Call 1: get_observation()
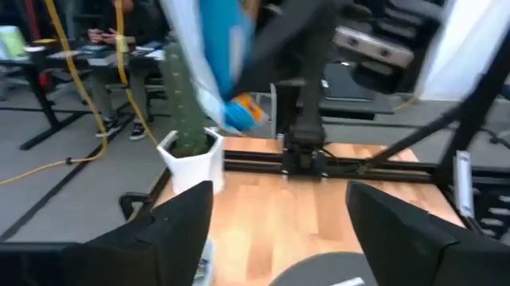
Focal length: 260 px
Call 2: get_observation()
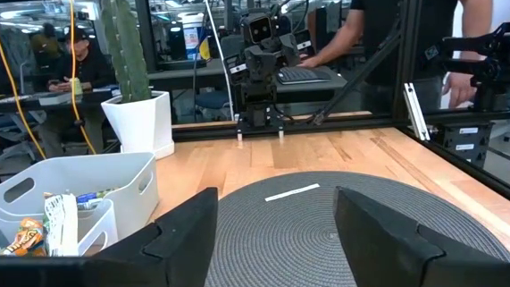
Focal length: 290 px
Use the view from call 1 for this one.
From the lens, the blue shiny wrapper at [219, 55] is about 13cm away.
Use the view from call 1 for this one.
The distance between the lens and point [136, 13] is 247cm.
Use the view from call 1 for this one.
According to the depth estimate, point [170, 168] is 58cm from the camera.
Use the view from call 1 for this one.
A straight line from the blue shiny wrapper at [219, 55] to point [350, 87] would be 101cm long.
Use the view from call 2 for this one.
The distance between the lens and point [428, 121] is 76cm.
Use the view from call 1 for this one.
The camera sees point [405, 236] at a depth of 8cm.
